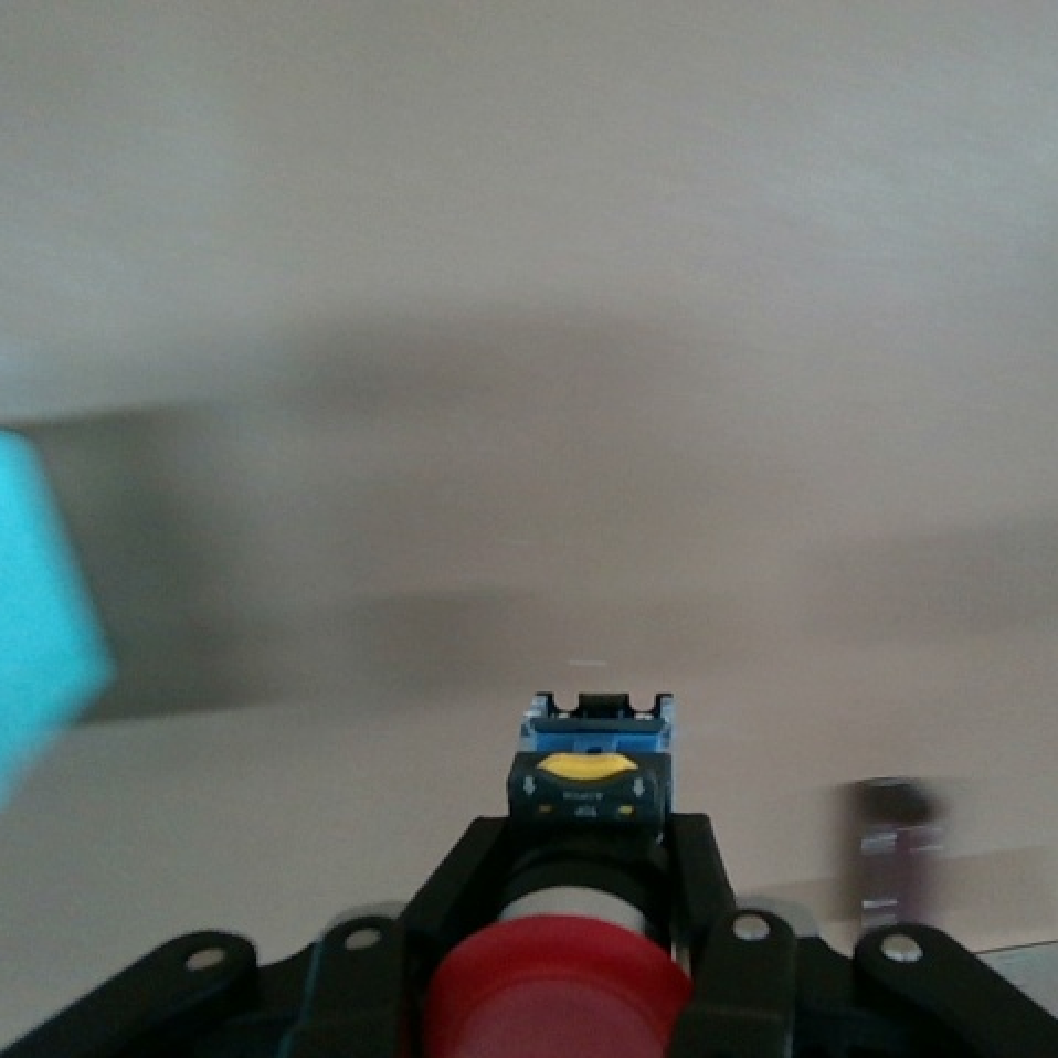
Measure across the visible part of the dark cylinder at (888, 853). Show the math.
Actual size ≈ 2.8 cm
Opposite edges: (860, 855), (940, 851)
Size in pixels = √((940 − 860)² + (855 − 851)²) = 80 px
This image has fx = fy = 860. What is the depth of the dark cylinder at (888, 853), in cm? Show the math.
Distance from the camera = focal length × actual size ÷ size in pixels = 860 × 2.8 ÷ 80 = 30.1 cm
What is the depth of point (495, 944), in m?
0.115
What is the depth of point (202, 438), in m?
0.282
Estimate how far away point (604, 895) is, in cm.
12.7
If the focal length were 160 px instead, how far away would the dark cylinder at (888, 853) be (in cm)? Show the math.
Distance from the camera = focal length × actual size ÷ size in pixels = 160 × 2.8 ÷ 80 = 5.6 cm
